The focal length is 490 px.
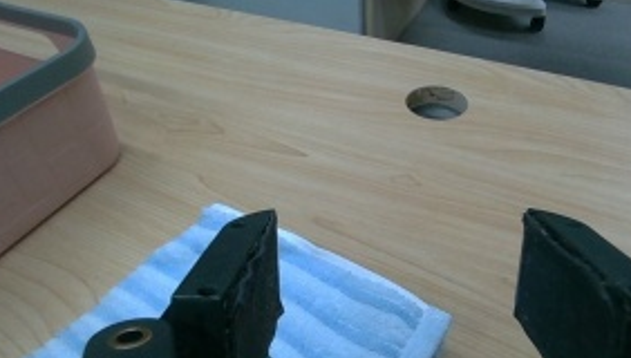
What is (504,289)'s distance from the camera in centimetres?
24.9

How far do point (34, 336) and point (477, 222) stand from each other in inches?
9.80

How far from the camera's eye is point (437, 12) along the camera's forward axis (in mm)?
1872

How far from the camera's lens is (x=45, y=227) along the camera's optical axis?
0.314 meters

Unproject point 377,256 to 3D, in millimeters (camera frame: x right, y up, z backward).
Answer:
(36, -44, -274)

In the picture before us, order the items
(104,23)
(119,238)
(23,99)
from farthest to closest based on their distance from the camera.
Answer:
(104,23), (119,238), (23,99)

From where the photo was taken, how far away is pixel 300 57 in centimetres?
46.0

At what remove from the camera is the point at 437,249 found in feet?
0.899

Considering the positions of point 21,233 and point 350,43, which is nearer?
point 21,233

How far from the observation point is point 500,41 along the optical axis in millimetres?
1673

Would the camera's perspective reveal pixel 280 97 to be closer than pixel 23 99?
No

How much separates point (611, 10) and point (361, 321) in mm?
2063

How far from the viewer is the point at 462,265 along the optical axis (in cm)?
26.4

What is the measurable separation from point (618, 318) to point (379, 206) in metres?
0.241

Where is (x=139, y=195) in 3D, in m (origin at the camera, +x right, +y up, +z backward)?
(-0.114, -0.012, -0.329)

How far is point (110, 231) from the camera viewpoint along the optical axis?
12.05 inches

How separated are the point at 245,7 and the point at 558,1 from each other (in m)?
1.214

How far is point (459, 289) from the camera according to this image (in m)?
0.252

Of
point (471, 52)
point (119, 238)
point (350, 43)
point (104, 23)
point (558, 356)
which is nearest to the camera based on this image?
point (558, 356)

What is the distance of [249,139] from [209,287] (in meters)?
0.300

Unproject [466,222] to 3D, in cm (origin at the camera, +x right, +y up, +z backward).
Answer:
(9.2, -2.7, -28.8)

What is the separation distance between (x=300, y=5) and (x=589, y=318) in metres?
1.579
